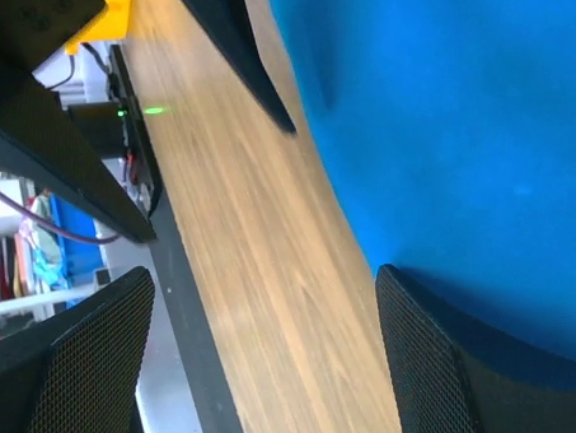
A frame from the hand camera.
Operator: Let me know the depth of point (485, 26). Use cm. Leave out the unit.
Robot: 12.0
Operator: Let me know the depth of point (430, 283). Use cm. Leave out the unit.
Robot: 14.8
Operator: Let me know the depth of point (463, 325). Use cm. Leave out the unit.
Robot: 9.7
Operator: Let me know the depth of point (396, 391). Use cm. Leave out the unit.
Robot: 12.9
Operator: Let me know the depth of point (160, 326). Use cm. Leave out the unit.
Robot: 60.1
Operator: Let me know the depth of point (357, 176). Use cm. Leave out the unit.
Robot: 17.2
